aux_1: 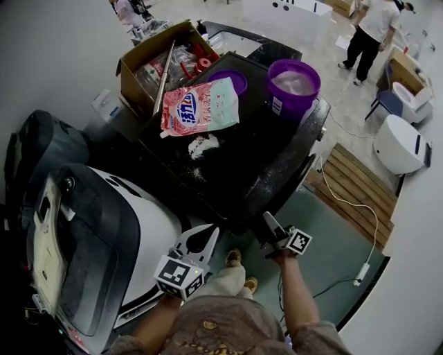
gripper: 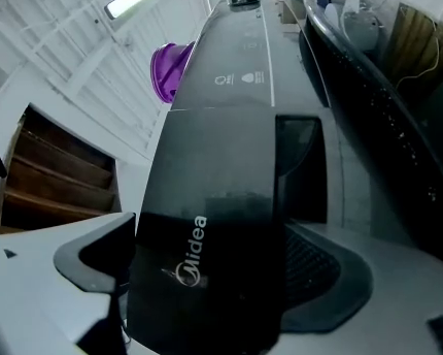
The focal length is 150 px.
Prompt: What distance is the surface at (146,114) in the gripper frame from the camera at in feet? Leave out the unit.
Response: 8

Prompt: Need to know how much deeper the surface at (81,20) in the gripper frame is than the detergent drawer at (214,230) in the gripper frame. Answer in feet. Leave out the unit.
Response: 2

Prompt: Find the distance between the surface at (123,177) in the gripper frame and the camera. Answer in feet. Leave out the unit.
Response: 6

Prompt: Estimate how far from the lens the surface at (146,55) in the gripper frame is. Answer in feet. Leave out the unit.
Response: 6

